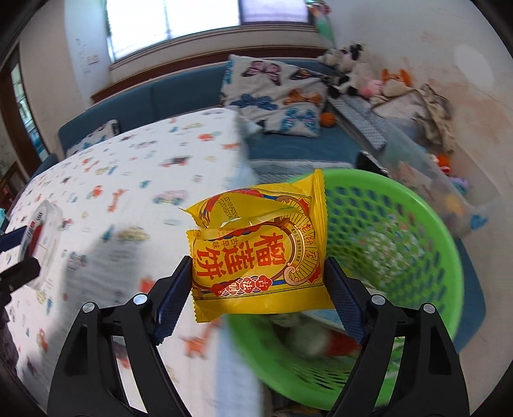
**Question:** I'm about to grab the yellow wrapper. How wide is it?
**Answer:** Roughly 0.078m.

